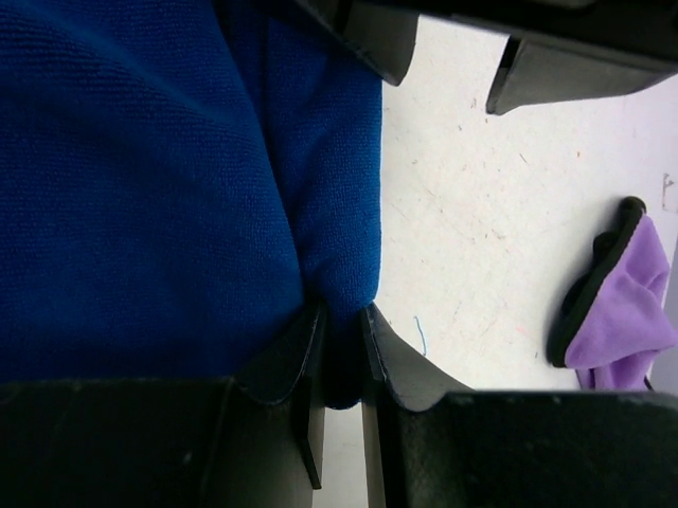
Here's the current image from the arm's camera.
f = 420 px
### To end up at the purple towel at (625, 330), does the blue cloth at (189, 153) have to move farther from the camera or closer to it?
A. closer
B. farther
B. farther

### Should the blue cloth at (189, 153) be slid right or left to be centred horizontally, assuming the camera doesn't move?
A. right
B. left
A. right

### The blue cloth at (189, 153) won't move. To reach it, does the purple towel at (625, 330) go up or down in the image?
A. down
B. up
B. up

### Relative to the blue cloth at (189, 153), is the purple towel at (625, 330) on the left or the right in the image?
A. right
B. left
A. right

